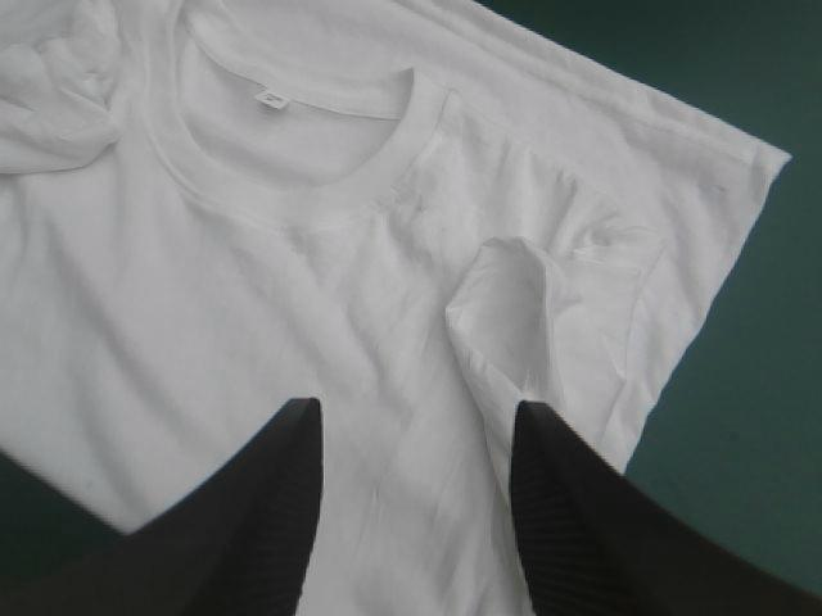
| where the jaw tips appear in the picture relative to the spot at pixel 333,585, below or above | above |
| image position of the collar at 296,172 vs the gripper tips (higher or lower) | higher |
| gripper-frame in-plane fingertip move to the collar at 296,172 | left: 63 mm; up: 6 mm |
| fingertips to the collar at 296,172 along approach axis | 236 mm |
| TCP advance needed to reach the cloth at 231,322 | 188 mm |
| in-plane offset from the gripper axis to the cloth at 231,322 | left: 91 mm; down: 61 mm |
